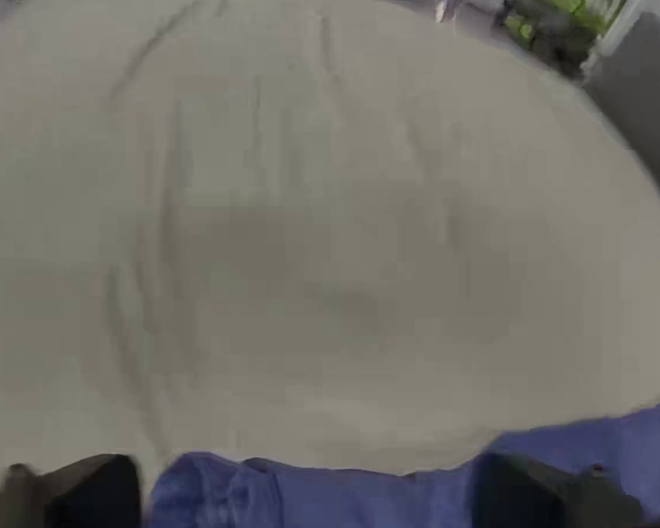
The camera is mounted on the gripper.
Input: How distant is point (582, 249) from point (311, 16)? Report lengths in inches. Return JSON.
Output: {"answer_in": 22.2}
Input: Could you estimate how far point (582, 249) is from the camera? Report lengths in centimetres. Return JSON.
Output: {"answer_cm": 32.8}
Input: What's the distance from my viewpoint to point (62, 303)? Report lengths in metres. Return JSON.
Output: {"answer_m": 0.159}
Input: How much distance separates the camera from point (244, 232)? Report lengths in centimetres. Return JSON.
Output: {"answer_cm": 21.8}
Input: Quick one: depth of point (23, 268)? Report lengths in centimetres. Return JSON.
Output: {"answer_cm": 16.1}
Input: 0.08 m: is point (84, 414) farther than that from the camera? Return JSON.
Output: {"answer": true}
